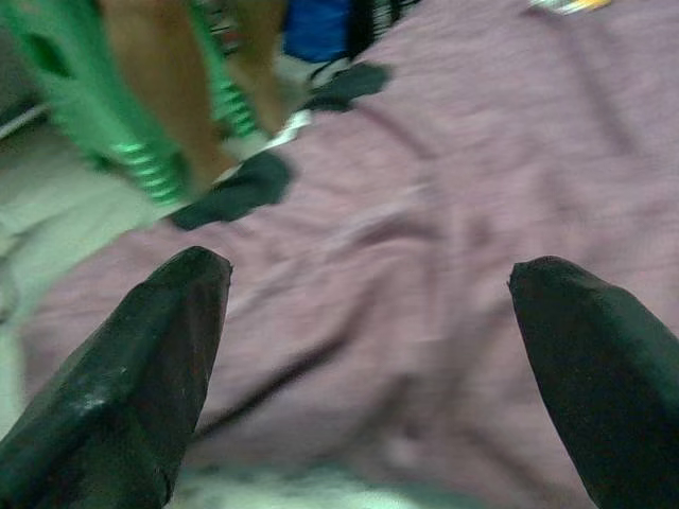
> Tell me the distance from the viewpoint to pixel (537, 127). In cm, please. Answer in JSON.
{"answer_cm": 29.9}
> how far away is pixel (603, 59) from the camera in this shot
In cm, please. Answer in JSON.
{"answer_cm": 33.9}
> what is distance of pixel (644, 286) to the camera
In cm, please. Answer in JSON.
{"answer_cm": 16.0}
> camera to pixel (57, 93) distance pls
In cm, please. Answer in JSON.
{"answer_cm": 92.7}
> Which of pixel (440, 248) or pixel (406, 164) is the shorter distance from the camera? Answer in JSON.
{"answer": "pixel (440, 248)"}
> Does the gap between the lens and pixel (224, 390) exceed 20 cm? Answer in JSON.
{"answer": false}
